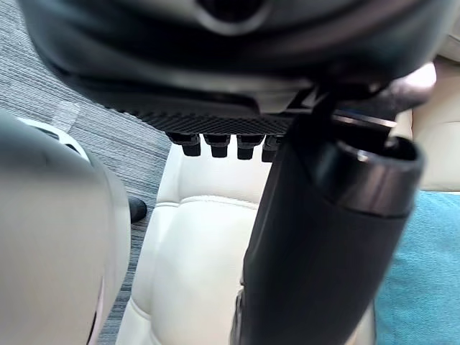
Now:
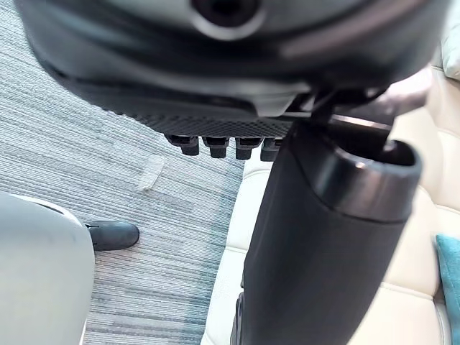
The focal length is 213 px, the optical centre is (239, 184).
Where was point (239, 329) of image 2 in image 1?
on the gripper
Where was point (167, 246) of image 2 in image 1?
hidden
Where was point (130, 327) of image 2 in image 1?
hidden
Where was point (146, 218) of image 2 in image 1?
hidden
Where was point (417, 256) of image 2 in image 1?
hidden
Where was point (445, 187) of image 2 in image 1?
hidden
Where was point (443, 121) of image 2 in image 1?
hidden
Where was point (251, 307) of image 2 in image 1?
on the gripper
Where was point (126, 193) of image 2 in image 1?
hidden
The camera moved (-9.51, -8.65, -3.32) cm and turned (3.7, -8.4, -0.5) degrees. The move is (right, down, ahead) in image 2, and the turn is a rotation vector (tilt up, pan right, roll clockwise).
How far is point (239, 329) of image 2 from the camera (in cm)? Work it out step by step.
Match in image 1: it moves with the camera, so can't triangulate
Estimated depth ≈ 8.4 cm
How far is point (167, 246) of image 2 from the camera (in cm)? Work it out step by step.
Match in image 1: hidden, so can't triangulate
Estimated depth ≈ 61.2 cm
